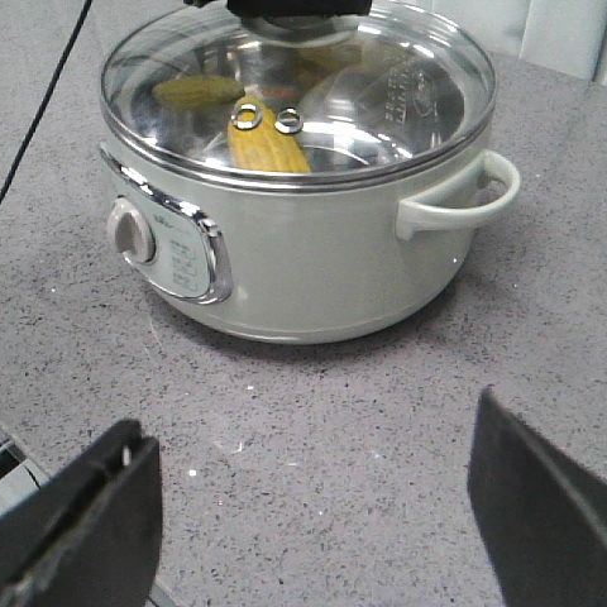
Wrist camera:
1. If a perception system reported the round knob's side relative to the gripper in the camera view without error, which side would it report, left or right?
Left
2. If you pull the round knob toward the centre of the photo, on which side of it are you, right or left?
Right
